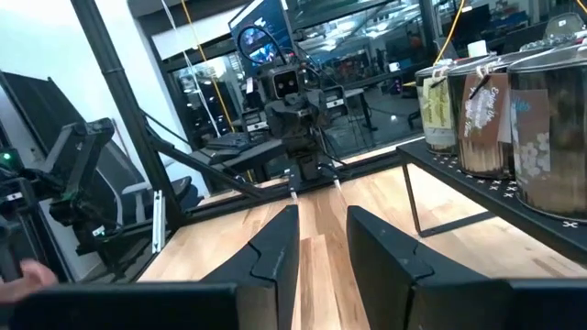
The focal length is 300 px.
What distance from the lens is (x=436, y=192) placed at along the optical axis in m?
0.545

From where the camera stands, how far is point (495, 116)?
216mm

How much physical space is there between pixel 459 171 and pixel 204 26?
351.0 centimetres

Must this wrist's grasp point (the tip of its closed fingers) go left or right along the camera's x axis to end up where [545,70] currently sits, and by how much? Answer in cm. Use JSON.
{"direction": "right", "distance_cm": 12.4}

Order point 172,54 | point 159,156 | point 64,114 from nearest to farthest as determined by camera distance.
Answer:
1. point 159,156
2. point 64,114
3. point 172,54

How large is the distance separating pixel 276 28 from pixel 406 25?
273.7 centimetres

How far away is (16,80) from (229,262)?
3121 millimetres

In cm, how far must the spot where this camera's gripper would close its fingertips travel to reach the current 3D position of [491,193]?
17.8

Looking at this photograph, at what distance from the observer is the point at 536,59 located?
18.9 centimetres

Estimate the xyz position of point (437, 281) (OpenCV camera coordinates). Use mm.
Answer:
(26, 22, 55)

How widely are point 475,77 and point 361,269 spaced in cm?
20.3

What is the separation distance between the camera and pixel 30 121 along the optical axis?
218.7cm

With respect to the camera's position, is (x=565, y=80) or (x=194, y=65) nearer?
(x=565, y=80)

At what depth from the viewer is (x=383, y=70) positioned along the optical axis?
354.7 centimetres

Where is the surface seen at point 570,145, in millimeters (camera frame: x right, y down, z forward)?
(147, -11, 160)

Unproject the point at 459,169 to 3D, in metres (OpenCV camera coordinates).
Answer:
(0.153, 0.003, 0.282)

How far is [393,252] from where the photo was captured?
0.225 ft

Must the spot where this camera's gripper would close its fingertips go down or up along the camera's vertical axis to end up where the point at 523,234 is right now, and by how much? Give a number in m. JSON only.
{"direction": "down", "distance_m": 0.068}

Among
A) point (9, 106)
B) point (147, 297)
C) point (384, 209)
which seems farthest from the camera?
point (9, 106)

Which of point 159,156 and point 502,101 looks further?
point 159,156

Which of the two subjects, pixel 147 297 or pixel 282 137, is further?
pixel 282 137

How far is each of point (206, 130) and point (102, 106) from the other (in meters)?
1.069

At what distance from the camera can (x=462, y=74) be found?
0.239 m

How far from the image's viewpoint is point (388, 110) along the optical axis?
3.668 meters

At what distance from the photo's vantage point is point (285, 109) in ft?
1.536

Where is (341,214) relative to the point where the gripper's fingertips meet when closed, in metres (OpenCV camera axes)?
(0.069, 0.075, 0.460)

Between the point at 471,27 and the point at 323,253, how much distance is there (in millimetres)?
3875
